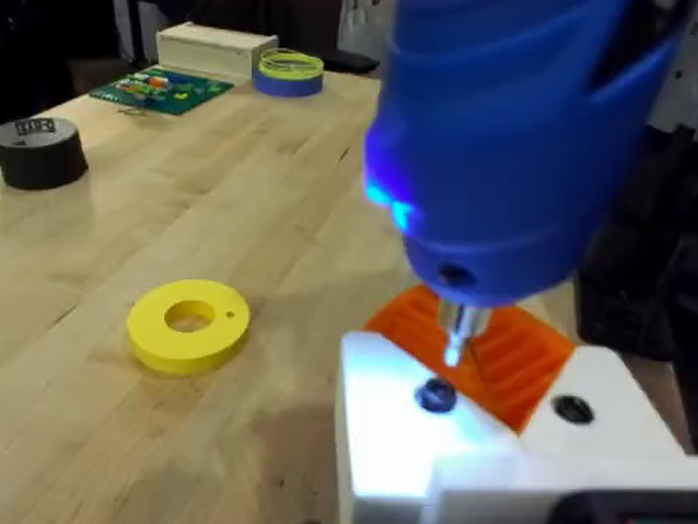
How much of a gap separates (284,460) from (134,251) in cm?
25.7

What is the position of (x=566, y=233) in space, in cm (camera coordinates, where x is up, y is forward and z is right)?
(0.5, 9.4, 3.7)

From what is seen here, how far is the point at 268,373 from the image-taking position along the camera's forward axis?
0.370 meters

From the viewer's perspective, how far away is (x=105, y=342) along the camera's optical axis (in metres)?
0.378

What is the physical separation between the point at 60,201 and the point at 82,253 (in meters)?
0.105

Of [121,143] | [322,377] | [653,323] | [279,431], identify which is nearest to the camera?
[279,431]

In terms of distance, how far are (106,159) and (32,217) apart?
0.142m

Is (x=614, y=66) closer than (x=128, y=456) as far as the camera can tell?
Yes

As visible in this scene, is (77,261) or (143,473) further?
(77,261)

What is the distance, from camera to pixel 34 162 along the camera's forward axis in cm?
53.0

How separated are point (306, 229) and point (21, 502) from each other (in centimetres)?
33.2

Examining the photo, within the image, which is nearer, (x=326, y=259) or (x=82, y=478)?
(x=82, y=478)

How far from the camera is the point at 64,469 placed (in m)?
0.294

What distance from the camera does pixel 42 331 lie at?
381 millimetres

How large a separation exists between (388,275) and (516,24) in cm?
40.9

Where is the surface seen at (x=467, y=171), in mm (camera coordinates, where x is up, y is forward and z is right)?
(15, 88, 19)

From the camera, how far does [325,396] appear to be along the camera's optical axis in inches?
14.13

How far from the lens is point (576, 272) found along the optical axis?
497 mm

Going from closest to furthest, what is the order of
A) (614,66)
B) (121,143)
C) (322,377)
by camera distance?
(614,66) → (322,377) → (121,143)

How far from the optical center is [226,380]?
361 mm

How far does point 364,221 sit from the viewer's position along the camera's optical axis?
0.557 meters

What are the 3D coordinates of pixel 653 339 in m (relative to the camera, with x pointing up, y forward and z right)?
(-0.061, 0.427, 0.237)

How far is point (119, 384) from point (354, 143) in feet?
1.570
